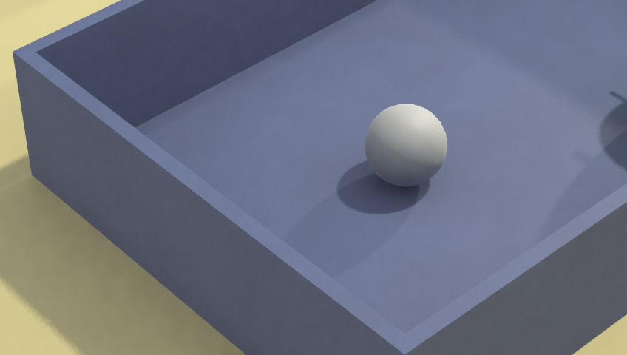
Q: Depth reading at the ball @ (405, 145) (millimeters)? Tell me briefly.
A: Somewhere near 756 mm.
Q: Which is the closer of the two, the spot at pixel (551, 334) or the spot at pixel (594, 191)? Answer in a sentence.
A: It looks like the spot at pixel (551, 334) is nearer.
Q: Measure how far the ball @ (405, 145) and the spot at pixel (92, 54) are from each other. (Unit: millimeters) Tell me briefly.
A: Looks like 157 mm.
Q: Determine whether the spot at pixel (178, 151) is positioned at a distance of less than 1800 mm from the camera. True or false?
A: True
